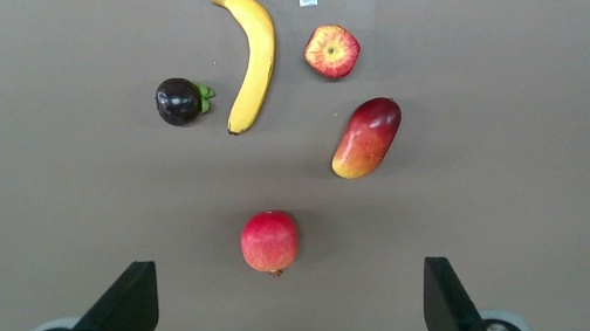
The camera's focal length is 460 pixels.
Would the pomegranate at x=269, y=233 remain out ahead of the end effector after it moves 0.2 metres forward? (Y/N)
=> Y.
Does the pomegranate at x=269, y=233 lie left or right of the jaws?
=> Left, judging by the image.
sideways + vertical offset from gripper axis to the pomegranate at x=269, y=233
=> Shift 0.058 metres to the left and 0.150 metres down.
